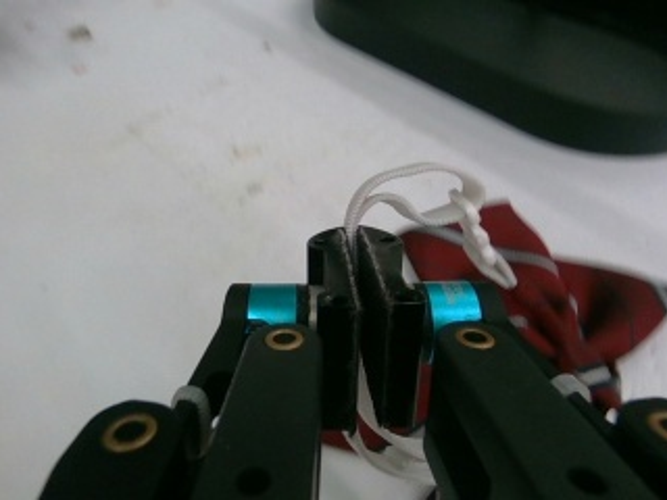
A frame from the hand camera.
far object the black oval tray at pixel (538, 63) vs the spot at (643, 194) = black oval tray at pixel (538, 63)
